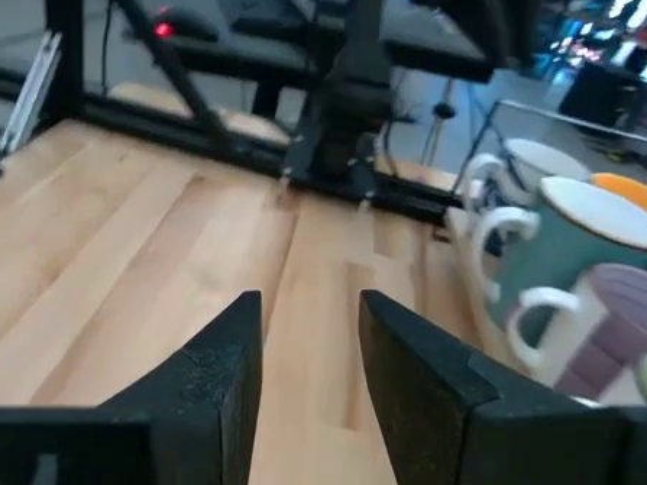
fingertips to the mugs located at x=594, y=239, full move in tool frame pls 22.4 centimeters right, 7.2 centimeters down and 21.7 centimeters forward.
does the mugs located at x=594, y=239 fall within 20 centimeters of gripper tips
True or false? False.
